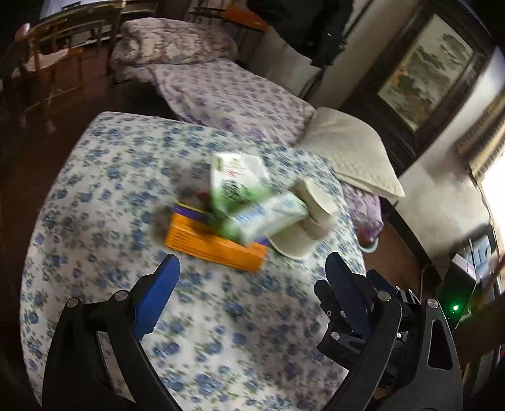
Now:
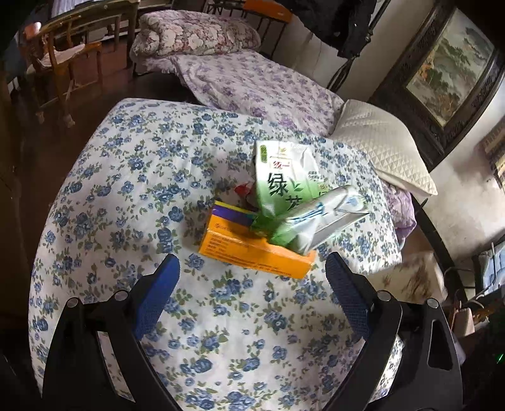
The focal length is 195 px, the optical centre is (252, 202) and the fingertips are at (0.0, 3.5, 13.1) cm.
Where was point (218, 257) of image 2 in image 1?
[182, 250]
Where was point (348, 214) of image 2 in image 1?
[286, 215]
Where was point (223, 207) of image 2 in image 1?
[185, 208]
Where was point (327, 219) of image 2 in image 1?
[268, 219]
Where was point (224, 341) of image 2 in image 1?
[190, 327]
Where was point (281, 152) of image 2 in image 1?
[235, 162]
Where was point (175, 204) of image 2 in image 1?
[146, 209]
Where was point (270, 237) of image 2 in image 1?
[223, 234]
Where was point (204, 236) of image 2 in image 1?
[168, 232]
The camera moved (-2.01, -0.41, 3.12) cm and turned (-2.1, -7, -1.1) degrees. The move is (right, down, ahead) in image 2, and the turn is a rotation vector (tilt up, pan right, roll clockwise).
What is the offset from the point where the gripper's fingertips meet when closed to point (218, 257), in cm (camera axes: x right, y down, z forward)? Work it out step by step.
Same point in image 1: (182, 250)
Lens distortion: too large to triangulate
Depth ≈ 14.1 cm
Right of the camera ≈ -2.6 cm
Down from the camera ≈ 4.1 cm
From the fingertips = (right, down, depth) − fingertips = (-2.6, 4.1, 14.1) − (0.0, 3.5, 13.1) = (-2.6, 0.6, 1.0) cm
Between the fingers? maybe
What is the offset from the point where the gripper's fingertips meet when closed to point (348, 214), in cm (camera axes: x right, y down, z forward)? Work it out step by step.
Same point in image 1: (286, 215)
Lens distortion: too large to triangulate
Depth ≈ 11.6 cm
Right of the camera ≈ 6.2 cm
Down from the camera ≈ 0.8 cm
From the fingertips = (right, down, depth) − fingertips = (6.2, 0.8, 11.6) − (0.0, 3.5, 13.1) = (6.2, -2.7, -1.5) cm
Between the fingers? no
